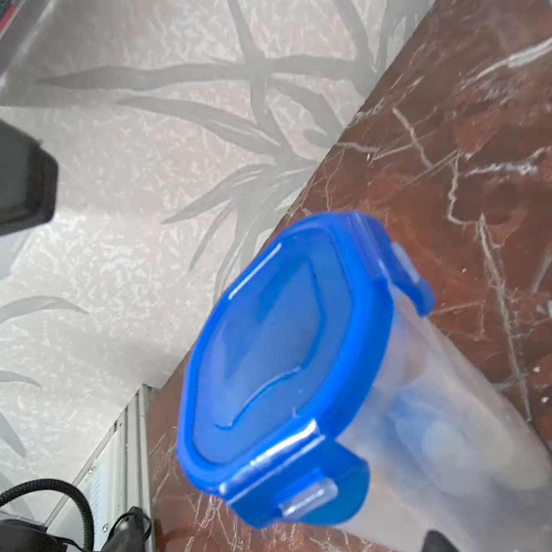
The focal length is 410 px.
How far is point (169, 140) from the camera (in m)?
0.525
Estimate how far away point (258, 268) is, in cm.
14.7
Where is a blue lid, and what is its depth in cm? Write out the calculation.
Position in the image: (286, 360)
Edges: (244, 520), (354, 213)
Span in pixels = sqrt((354 - 244)**2 + (520 - 213)**2) = 326 px
True span ~ 8.2 cm
Depth = focal length * true span / span in pixels = 410 * 8.2 / 326 = 10.3 cm
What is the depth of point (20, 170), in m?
0.088
